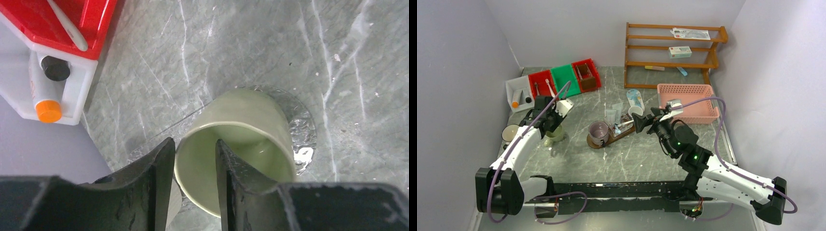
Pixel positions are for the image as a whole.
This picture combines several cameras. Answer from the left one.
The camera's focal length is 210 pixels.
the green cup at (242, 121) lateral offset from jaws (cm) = 2.9 to the right
